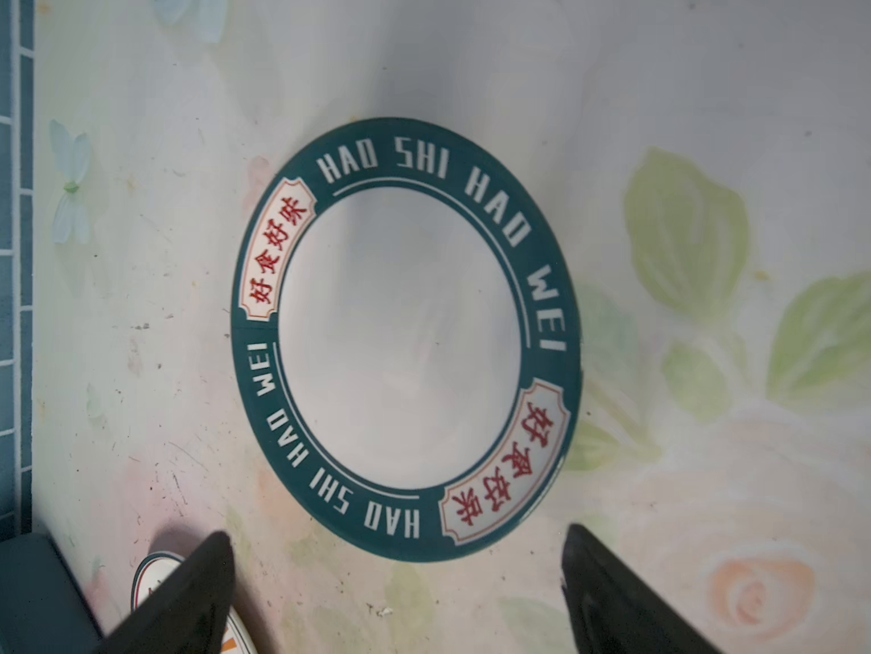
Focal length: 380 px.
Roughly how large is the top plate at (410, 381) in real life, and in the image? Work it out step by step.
Actual span ≈ 17.8 cm
Edges: (397, 118), (414, 560)
Span in the image = √((414 − 397)² + (560 − 118)²) = 442 px
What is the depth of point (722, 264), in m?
0.12
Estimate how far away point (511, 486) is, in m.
0.15
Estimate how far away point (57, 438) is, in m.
0.44
